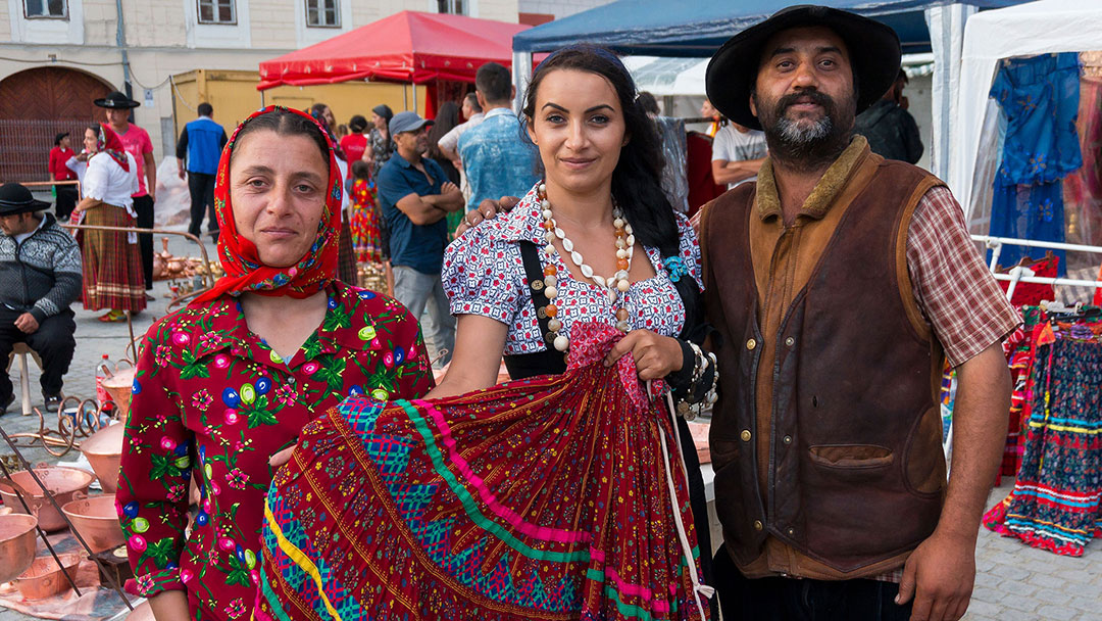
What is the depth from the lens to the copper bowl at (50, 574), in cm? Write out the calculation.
Opposite edges: (13, 581), (76, 575)
Real size across the line of sight ~ 28.4 cm
Size in pixels = sqrt((76 - 13)**2 + (581 - 575)**2) = 63 px
Focal length ~ 930 px
Depth = focal length * real size / size in pixels = 930 * 28.4 / 63 = 419.2 cm
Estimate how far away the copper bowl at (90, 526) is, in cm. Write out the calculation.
Opposite edges: (87, 496), (99, 552)
Real size across the line of sight ~ 24.8 cm
Size in pixels = sqrt((99 - 87)**2 + (552 - 496)**2) = 57 px
Depth = focal length * real size / size in pixels = 930 * 24.8 / 57 = 404.6 cm
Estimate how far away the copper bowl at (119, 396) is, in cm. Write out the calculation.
Opposite edges: (130, 366), (122, 421)
Real size across the line of sight ~ 26.3 cm
Size in pixels = sqrt((130 - 122)**2 + (421 - 366)**2) = 56 px
Depth = focal length * real size / size in pixels = 930 * 26.3 / 56 = 436.8 cm
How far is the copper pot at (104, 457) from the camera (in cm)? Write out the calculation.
Opposite edges: (117, 421), (110, 492)
Real size across the line of sight ~ 32.0 cm
Size in pixels = sqrt((117 - 110)**2 + (492 - 421)**2) = 71 px
Depth = focal length * real size / size in pixels = 930 * 32.0 / 71 = 419.2 cm
